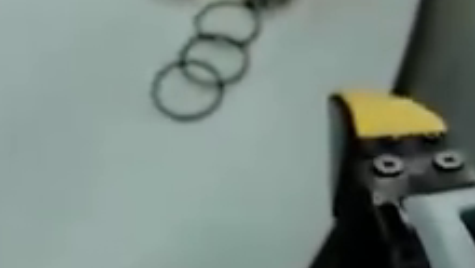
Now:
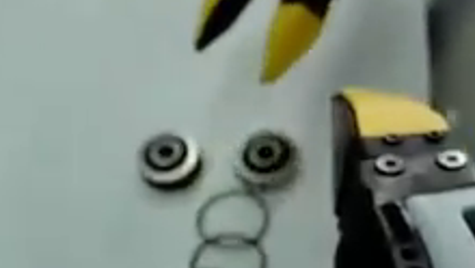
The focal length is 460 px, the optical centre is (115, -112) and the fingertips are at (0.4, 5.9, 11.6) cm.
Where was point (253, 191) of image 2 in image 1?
[251, 2]
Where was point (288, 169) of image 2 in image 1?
out of view
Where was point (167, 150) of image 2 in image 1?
out of view
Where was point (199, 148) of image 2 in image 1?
out of view
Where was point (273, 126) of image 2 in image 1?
out of view
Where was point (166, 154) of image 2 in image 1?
out of view
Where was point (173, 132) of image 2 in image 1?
out of view
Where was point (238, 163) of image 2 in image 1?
out of view
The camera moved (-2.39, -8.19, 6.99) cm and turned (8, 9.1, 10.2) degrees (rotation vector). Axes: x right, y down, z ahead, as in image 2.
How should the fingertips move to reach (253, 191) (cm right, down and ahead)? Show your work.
In image 1: (251, 2)
Lens distortion: too large to triangulate
Depth by eye ≈ 23.7 cm
Right of the camera ≈ 8.8 cm
Down from the camera ≈ 19.2 cm
Offset = (right, down, depth) − fingertips = (8.8, 19.2, 23.7) − (0.4, 5.9, 11.6) = (8.4, 13.3, 12.1) cm
Between the fingers? no
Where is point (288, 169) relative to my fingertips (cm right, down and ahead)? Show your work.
In image 1: out of view, so can't triangulate
Depth by eye ≈ 22.8 cm
Right of the camera ≈ 10.5 cm
Down from the camera ≈ 17.1 cm
Offset = (right, down, depth) − fingertips = (10.5, 17.1, 22.8) − (0.4, 5.9, 11.6) = (10.1, 11.2, 11.2) cm
Between the fingers? no
